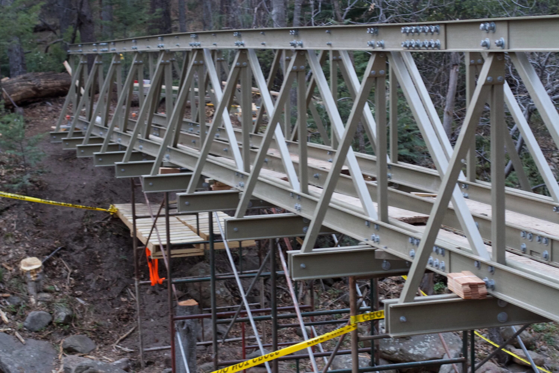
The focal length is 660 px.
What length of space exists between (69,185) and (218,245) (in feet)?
17.5

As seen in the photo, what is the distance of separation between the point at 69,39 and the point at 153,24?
12.0ft

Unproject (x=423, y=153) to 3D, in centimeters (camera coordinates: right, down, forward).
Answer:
(337, -77, 1562)

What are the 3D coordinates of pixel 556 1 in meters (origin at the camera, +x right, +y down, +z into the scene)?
(5.85, -3.89, 14.02)

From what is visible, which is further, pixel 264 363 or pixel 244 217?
pixel 264 363

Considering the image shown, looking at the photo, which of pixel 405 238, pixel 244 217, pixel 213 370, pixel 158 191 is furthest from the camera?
pixel 213 370

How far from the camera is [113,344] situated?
1299 cm

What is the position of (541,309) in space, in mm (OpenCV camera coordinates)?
(1400, 657, 3553)

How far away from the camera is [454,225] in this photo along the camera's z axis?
531cm

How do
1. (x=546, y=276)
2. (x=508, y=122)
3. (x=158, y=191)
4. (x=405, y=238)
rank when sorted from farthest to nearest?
(x=508, y=122) → (x=158, y=191) → (x=405, y=238) → (x=546, y=276)

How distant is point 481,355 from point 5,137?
11.1 meters

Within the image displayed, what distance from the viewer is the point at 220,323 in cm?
1088

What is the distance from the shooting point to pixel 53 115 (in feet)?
62.9

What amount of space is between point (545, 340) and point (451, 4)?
786 cm

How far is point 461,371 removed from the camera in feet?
37.6

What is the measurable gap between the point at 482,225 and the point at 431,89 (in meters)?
12.2

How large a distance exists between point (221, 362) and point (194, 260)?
5442 mm

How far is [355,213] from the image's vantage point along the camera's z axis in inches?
213

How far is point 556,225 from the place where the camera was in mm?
4984

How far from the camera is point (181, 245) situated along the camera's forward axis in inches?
584

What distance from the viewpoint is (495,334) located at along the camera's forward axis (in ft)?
42.3

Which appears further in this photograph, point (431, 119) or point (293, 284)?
point (293, 284)

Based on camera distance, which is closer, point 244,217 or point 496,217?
point 496,217
